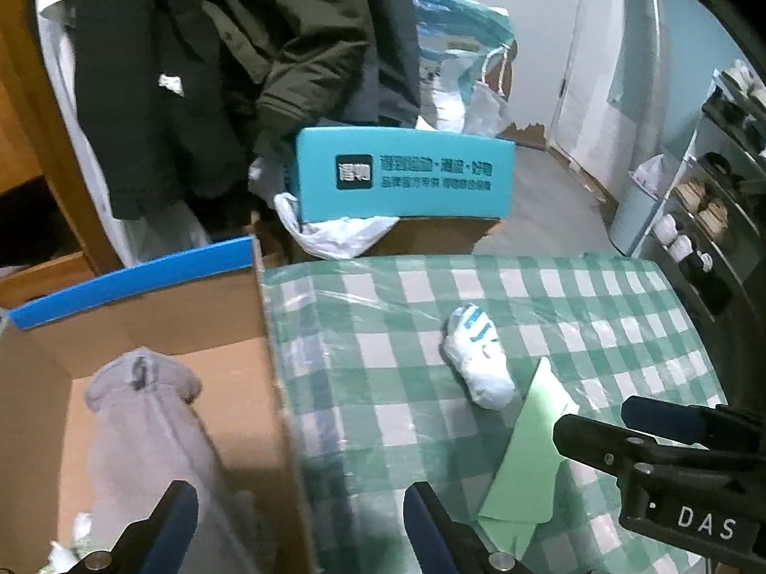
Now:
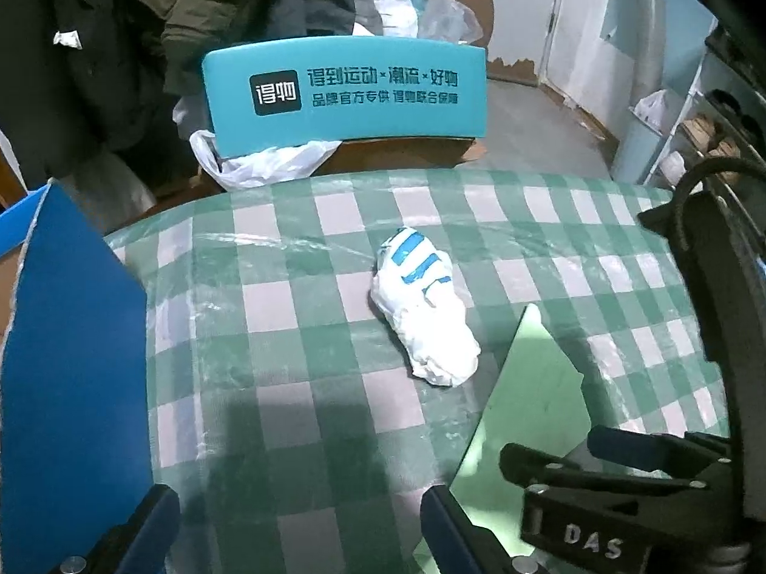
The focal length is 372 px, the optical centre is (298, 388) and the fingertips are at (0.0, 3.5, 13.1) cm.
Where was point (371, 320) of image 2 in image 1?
[442, 365]
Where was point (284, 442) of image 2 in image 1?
[394, 442]
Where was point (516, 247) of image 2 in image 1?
[534, 316]
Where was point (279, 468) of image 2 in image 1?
[392, 459]
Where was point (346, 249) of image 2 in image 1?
[423, 313]
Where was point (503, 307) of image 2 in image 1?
[525, 359]
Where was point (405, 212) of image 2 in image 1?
[460, 288]
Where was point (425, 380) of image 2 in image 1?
[479, 405]
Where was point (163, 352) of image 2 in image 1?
[302, 376]
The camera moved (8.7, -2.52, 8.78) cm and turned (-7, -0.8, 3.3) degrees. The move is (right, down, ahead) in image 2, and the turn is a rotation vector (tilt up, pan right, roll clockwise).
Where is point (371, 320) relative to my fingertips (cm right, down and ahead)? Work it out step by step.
In image 1: (442, 365)
Lens distortion: too large to triangulate
Estimated depth: about 22.2 cm
Right of the camera: about 4.5 cm
Down from the camera: about -4.2 cm
From the fingertips = (right, down, depth) - fingertips = (4.5, -4.2, 22.2) - (0.0, 3.5, 13.1) = (4.5, -7.7, 9.1) cm
Would the fingertips close on that exact spot? no
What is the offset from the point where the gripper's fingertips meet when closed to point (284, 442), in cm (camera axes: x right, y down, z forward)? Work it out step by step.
In image 1: (394, 442)
Lens distortion: small
With the camera's turn undone = (394, 442) rotated by (7, 0.8, -3.3) degrees = (400, 391)
Disparity in x = 400 - 284 = 116 px
Pixels from centre = 400 - 298 = 102 px
Depth = (focal length * move right - pixels from centre * move ahead) / disparity = (372 * 8.7 - 102 * 8.78) / 116 = (3236.4 - 895.56) / 116 = 2340.84 / 116 = 20.2 cm
Right of the camera = (x - centre x) * depth / focal length = (284 - 298) * 20.2 / 372 = -0.8 cm
Down from the camera = (y - centre y) * depth / focal length = (442 - 388) * 20.2 / 372 = 2.9 cm
From the fingertips = (right, down, depth) - fingertips = (-0.8, 2.9, 20.2) - (0.0, 3.5, 13.1) = (-0.8, -0.6, 7.1) cm
Would the fingertips close on that exact spot? no
